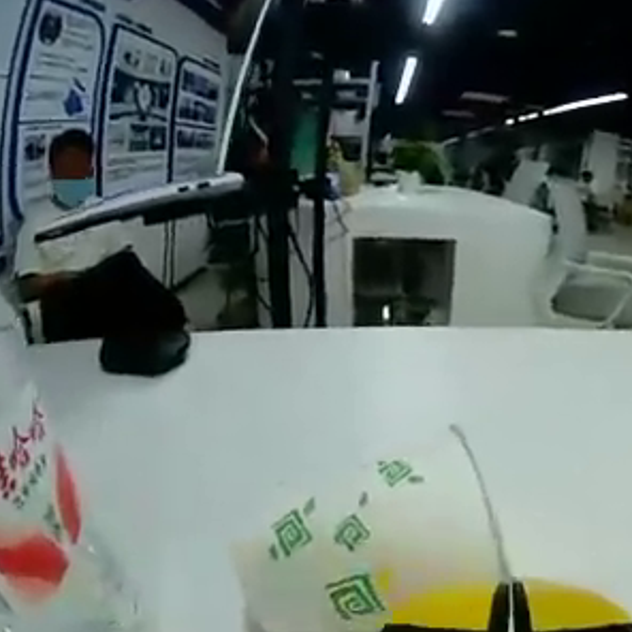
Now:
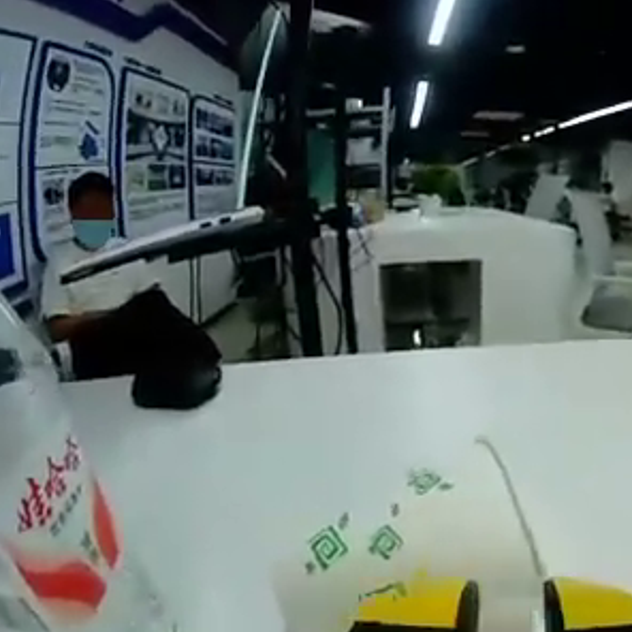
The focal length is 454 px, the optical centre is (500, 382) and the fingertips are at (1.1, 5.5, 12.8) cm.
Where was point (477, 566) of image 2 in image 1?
[444, 563]
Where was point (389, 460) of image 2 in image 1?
[353, 441]
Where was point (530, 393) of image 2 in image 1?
[495, 381]
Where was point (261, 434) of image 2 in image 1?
[226, 406]
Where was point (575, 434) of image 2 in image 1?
[538, 425]
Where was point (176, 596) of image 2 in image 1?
[136, 573]
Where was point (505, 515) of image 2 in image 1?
[475, 511]
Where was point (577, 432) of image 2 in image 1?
[540, 423]
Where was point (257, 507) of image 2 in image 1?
[219, 482]
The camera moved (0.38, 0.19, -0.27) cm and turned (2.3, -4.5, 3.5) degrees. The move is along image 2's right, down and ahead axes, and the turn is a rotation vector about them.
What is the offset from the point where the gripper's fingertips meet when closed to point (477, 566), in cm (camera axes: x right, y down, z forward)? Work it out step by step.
Match in image 1: (444, 563)
Lens distortion: too large to triangulate
Depth by eye ≈ 13.6 cm
Right of the camera ≈ -0.7 cm
Down from the camera ≈ 5.9 cm
From the fingertips = (right, down, depth) - fingertips = (-0.7, 5.9, 13.6) - (1.1, 5.5, 12.8) = (-1.8, 0.4, 0.8) cm
Between the fingers? maybe
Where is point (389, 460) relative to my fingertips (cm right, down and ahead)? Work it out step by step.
Match in image 1: (353, 441)
Lens distortion: small
Corrected for the turn = (353, 441) rotated by (-2.3, 4.5, -3.5) degrees = (395, 466)
Shift in x = 395 - 389 = 6 px, too small to triangulate
Depth by eye ≈ 26.8 cm
Right of the camera ≈ -6.7 cm
Down from the camera ≈ 4.8 cm
From the fingertips = (right, down, depth) - fingertips = (-6.7, 4.8, 26.8) - (1.1, 5.5, 12.8) = (-7.8, -0.7, 14.0) cm
Between the fingers? no
